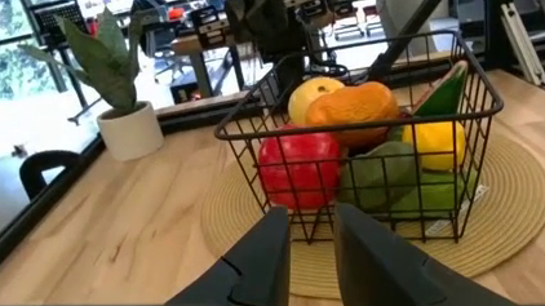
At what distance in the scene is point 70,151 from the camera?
684 millimetres

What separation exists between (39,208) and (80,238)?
0.403 ft

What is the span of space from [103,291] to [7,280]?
0.132m

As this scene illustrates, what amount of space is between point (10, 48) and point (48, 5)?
66.2 cm

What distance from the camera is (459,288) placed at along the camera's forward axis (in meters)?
0.063

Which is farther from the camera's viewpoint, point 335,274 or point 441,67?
point 441,67

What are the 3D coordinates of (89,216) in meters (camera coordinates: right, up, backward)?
(-0.238, -0.082, -0.542)

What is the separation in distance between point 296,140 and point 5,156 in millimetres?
4296

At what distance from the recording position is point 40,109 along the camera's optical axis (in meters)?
4.707

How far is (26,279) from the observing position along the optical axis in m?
0.439

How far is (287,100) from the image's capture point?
0.758 m

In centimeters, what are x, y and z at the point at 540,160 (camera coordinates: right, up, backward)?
(28.5, -0.8, -44.1)

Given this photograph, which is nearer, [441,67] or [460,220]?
[460,220]

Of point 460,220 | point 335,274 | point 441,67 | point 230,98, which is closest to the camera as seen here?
point 335,274

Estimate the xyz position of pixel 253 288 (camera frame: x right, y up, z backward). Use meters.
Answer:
(-0.003, -0.021, -0.064)

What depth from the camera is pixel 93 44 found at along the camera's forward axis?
0.620 meters

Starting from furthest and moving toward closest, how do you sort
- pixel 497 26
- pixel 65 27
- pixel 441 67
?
pixel 441 67
pixel 497 26
pixel 65 27

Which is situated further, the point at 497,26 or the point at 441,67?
the point at 441,67

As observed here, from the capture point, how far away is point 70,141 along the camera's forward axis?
3730 millimetres

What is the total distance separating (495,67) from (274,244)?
780mm

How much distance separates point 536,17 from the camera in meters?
2.155

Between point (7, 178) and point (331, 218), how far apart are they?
372.7 centimetres

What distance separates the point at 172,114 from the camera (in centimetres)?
83.1
